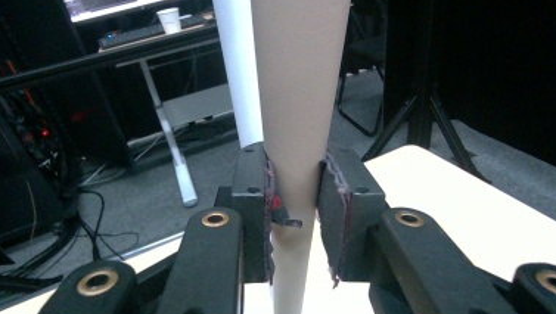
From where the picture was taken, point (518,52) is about 1.18 m away.
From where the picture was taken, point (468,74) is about 1.38 m away.
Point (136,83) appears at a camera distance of 1.74 m.
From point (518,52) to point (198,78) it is 1.36 m.
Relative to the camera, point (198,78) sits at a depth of 1.65 m.
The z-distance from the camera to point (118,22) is 1.34 m.
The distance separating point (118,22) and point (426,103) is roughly 1.40 m.
